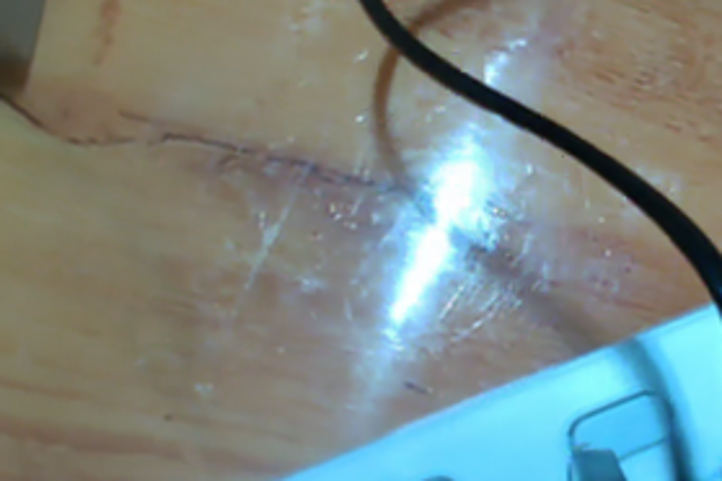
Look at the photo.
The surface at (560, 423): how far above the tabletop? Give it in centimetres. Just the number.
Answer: 5.7
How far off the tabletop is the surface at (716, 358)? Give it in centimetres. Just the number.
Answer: 5.4
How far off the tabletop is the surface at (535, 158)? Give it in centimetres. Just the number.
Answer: 0.0
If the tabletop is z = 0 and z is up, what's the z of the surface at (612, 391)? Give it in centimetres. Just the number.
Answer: 5.5
